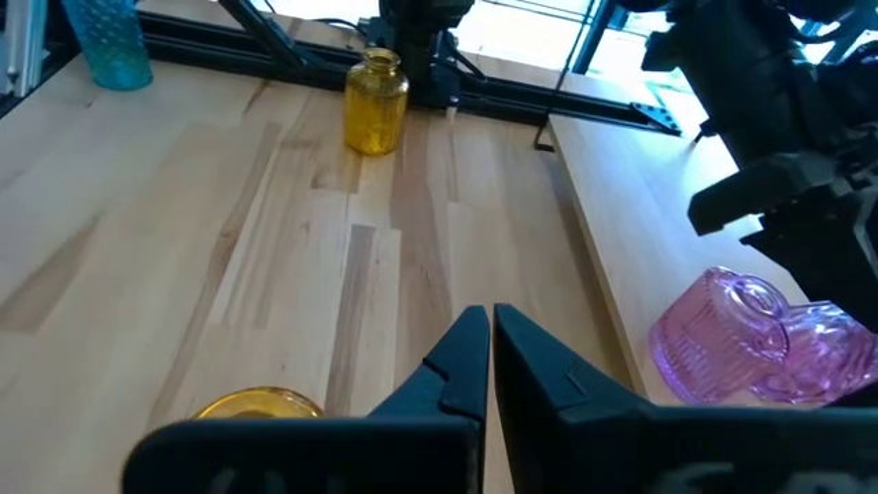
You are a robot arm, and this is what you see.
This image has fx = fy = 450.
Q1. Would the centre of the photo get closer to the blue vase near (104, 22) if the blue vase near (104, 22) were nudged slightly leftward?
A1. no

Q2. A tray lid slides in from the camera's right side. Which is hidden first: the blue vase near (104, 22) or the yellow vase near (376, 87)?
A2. the yellow vase

